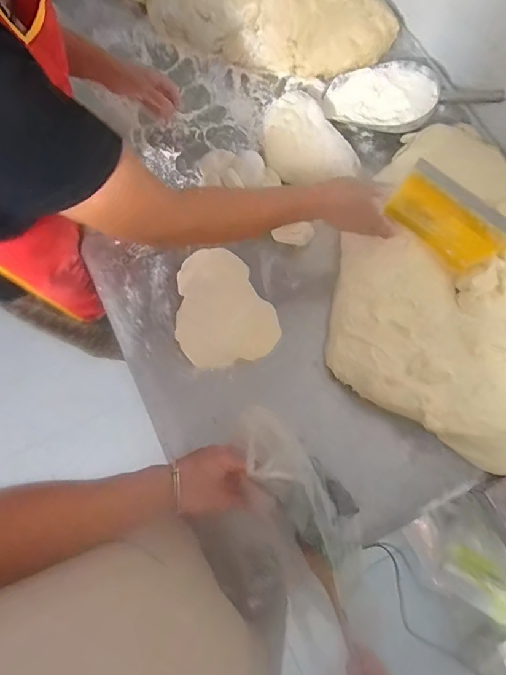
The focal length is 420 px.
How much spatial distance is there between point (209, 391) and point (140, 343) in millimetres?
135

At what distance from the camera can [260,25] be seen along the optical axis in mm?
818

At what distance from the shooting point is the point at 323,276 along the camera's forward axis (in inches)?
28.99

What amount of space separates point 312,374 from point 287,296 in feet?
0.46

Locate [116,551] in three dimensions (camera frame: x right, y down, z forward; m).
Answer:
(-0.130, 0.204, 0.399)

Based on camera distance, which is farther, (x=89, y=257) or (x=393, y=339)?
(x=89, y=257)

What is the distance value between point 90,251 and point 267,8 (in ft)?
1.92

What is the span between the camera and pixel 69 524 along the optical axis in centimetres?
39.1

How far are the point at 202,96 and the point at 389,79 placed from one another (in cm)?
36.3

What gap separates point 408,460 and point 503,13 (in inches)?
29.73

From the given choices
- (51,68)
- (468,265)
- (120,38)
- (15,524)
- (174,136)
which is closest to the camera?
(15,524)

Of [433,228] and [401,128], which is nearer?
[433,228]

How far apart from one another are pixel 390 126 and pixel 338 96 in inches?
5.30

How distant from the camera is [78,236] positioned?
72.1 centimetres

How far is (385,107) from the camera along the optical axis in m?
0.80

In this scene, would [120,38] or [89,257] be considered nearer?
[89,257]

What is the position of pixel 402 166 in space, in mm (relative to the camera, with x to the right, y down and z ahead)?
(252, -288, 705)

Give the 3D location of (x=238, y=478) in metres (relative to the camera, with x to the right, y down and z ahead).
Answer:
(-0.018, 0.172, 0.509)

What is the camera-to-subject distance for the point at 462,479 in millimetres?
628

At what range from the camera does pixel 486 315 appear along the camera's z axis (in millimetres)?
593

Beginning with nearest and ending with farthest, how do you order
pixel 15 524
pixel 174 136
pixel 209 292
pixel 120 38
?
1. pixel 15 524
2. pixel 209 292
3. pixel 174 136
4. pixel 120 38

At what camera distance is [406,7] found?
911 mm

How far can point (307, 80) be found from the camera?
839 millimetres
